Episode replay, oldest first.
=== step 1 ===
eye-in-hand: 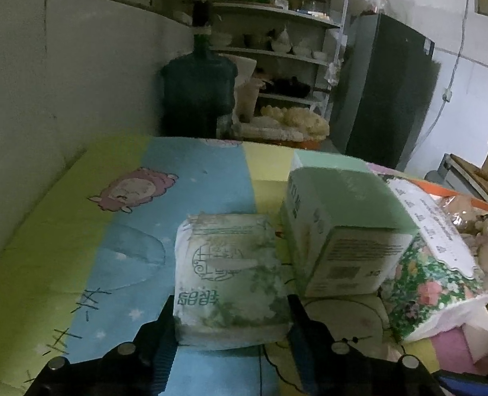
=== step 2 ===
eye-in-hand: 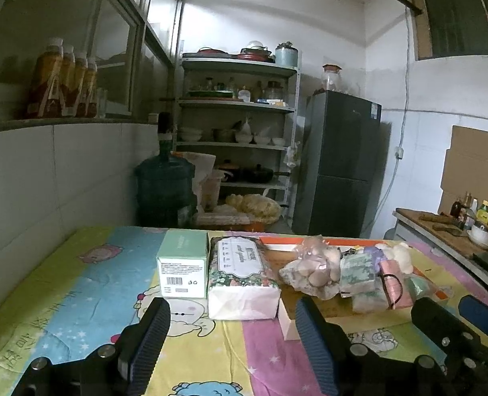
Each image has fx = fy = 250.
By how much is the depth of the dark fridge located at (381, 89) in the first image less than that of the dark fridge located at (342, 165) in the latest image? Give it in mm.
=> 450 millimetres
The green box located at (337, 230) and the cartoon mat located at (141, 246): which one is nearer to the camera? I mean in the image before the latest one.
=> The green box
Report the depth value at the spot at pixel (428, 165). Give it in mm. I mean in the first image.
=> 1657 millimetres
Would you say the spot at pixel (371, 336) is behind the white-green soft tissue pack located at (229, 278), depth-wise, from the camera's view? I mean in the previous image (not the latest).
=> Yes
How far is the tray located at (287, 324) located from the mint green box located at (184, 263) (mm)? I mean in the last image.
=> 147 millimetres
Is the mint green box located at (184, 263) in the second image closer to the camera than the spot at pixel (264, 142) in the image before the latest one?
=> Yes
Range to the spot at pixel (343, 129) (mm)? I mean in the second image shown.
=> 1863 millimetres
